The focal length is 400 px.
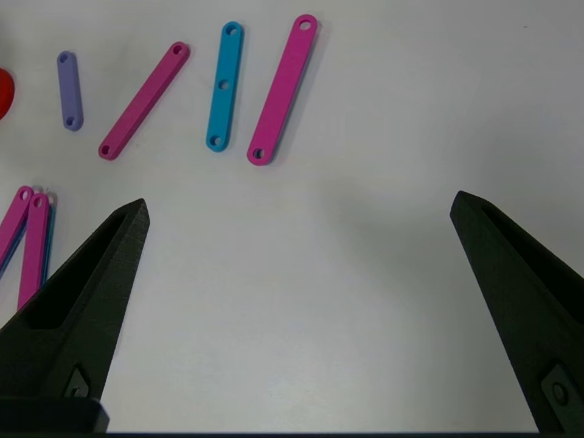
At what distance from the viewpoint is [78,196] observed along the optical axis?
0.361 meters

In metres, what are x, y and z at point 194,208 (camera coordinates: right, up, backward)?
(-0.082, 0.008, -0.330)

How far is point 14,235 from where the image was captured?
0.360 m

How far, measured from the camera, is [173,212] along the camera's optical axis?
1.097 feet

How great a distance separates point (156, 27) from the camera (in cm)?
37.6

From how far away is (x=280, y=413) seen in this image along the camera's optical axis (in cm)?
28.2

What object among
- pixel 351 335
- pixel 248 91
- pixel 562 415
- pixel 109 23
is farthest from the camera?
pixel 109 23

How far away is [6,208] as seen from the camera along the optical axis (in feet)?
1.241

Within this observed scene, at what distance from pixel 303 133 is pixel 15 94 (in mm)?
321

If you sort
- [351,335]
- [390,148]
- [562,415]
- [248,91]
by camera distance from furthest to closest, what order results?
[248,91] → [390,148] → [351,335] → [562,415]

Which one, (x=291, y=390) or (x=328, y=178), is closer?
(x=291, y=390)

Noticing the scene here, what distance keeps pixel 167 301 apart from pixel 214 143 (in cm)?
13.8

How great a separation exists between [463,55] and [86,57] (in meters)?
0.349

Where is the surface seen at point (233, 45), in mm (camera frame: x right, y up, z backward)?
(-51, 151, -342)

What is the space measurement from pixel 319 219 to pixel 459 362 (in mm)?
135

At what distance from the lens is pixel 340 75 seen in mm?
323

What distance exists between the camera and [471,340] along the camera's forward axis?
0.265 meters

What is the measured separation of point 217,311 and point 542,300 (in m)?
0.256

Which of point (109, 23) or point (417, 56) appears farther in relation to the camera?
point (109, 23)

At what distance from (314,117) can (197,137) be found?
0.104 m

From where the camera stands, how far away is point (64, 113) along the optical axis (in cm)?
37.4

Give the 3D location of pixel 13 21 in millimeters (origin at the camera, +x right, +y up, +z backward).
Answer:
(-312, 221, -425)

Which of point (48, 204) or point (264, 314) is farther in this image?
point (48, 204)
